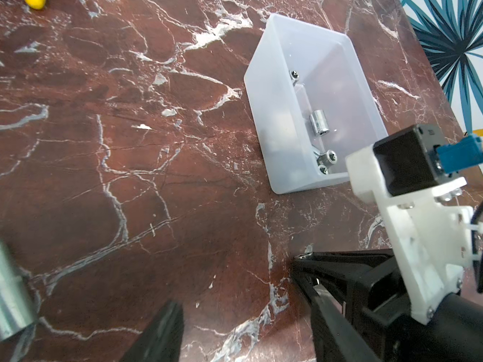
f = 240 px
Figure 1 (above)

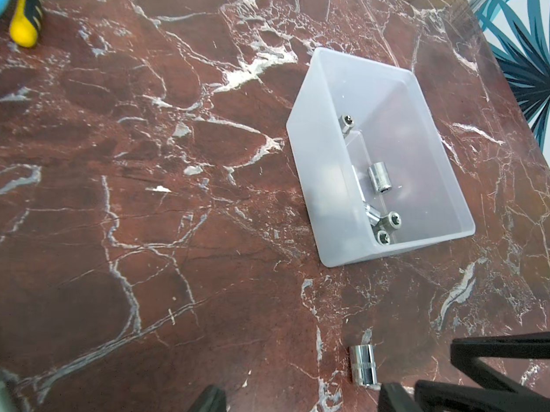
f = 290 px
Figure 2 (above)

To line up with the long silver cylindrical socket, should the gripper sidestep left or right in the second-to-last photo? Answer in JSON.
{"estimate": "left"}
